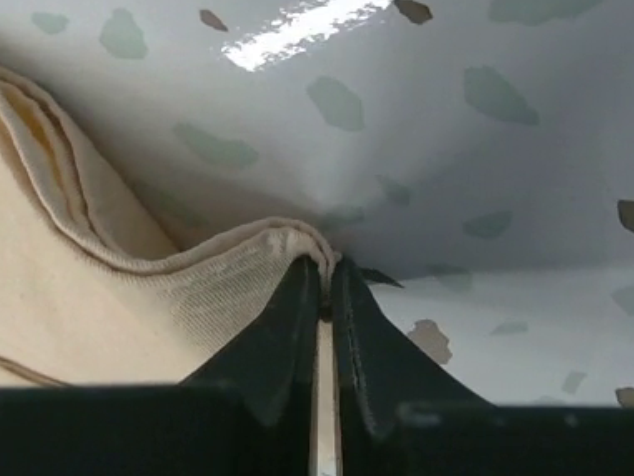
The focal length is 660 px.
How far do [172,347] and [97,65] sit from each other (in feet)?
0.276

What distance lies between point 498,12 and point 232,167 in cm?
6.6

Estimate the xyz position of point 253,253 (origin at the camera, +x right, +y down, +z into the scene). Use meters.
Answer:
(-0.014, 0.003, 0.145)

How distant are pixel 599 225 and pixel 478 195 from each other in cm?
2.2

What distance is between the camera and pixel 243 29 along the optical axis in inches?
4.24

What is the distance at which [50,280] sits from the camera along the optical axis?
0.193m

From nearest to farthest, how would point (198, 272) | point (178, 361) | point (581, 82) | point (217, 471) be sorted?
point (217, 471), point (581, 82), point (198, 272), point (178, 361)

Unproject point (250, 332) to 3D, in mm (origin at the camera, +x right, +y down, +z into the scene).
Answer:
(-10, 14, 101)

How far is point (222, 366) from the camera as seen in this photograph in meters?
0.087

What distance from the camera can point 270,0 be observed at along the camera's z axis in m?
0.102

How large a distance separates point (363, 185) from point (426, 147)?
1.8 cm

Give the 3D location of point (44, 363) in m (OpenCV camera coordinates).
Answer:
(-0.101, 0.046, 0.248)

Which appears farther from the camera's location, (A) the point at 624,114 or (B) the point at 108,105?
(B) the point at 108,105

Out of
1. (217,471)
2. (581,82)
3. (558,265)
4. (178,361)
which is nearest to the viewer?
(217,471)

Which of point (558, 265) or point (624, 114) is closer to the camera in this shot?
point (624, 114)

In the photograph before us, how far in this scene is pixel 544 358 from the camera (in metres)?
0.150

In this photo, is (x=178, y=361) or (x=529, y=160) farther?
(x=178, y=361)

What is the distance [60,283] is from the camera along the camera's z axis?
192mm

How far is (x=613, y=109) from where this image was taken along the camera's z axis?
95 mm

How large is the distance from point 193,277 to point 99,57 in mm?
53

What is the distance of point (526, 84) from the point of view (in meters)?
0.097

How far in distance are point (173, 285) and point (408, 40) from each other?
8.4 centimetres

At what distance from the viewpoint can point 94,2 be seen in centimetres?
11.4
